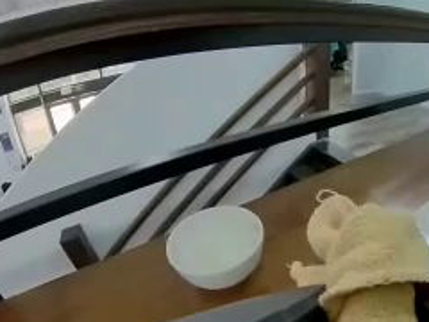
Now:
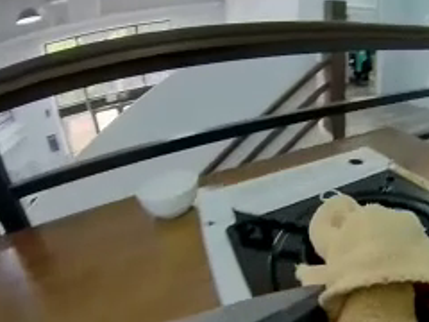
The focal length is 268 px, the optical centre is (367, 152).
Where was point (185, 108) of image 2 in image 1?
[155, 103]
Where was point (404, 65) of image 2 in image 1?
[382, 56]
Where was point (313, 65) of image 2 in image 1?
[296, 55]
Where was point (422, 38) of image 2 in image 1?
out of view
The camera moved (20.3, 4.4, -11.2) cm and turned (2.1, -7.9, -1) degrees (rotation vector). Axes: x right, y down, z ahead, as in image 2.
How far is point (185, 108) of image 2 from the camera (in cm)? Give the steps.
Same point in image 1: (155, 103)
Lens distortion: too large to triangulate
Depth: about 174.4 cm
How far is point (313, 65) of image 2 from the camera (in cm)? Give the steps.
Same point in image 1: (296, 55)
Lens distortion: too large to triangulate
Depth: about 224.1 cm
